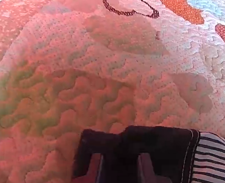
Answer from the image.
farther of point (171, 18) and the patchwork quilt seen at (123, 64): point (171, 18)
distance from camera to point (156, 78): 24.5 centimetres
which nearer point (188, 102) or point (192, 150): point (192, 150)
depth reading for point (43, 60): 22.8 centimetres
